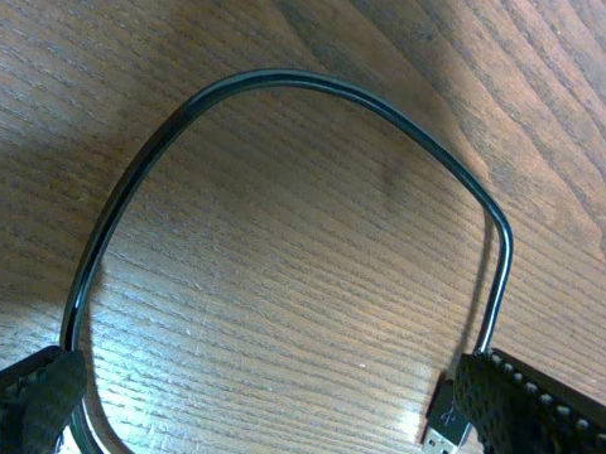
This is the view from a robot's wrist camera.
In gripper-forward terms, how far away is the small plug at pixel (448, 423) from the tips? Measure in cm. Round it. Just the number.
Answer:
4
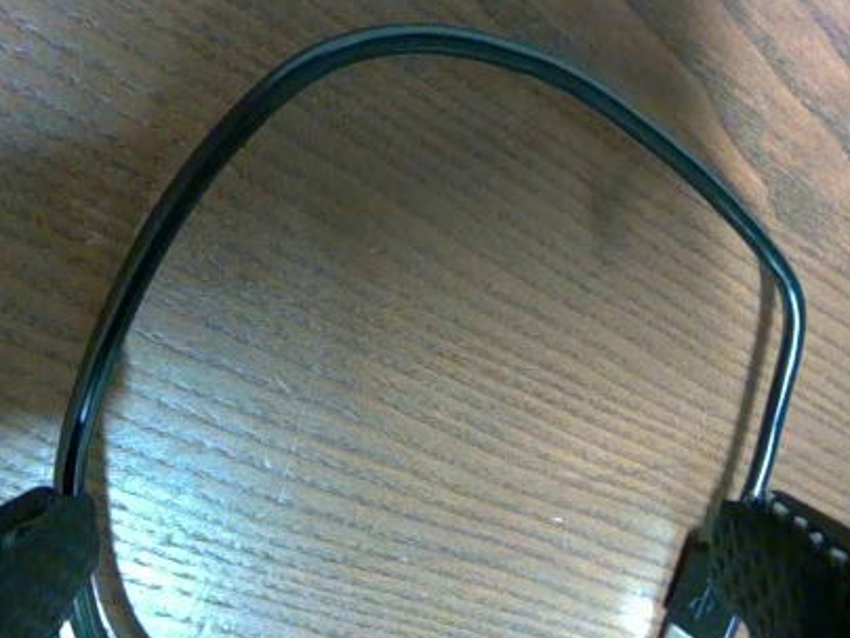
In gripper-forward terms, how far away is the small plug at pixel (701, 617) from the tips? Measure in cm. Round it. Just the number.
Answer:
4
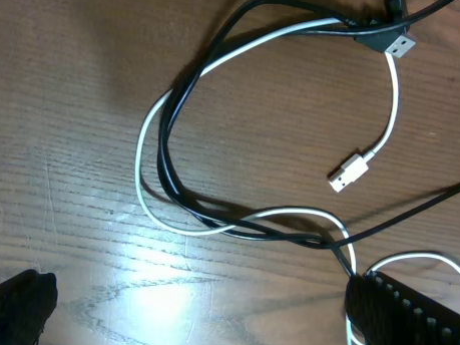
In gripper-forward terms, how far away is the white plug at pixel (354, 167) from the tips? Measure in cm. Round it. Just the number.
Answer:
13
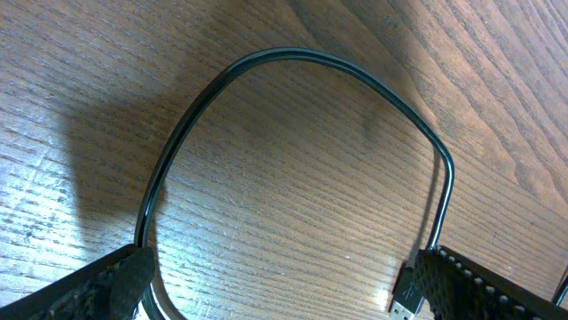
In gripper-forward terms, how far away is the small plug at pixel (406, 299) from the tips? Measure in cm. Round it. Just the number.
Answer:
4
